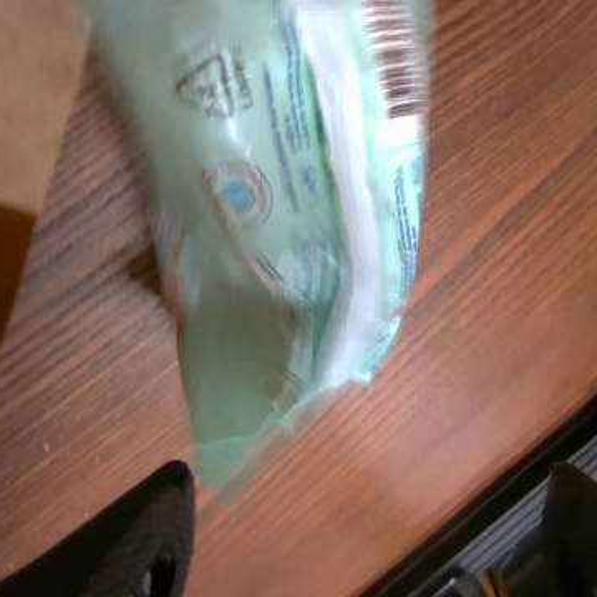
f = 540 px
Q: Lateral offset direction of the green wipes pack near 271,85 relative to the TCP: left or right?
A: left
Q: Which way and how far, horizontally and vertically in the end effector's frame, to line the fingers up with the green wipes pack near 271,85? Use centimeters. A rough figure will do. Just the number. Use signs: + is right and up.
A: [-2, 6]
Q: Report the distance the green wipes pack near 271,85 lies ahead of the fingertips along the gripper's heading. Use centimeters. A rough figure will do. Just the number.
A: 4
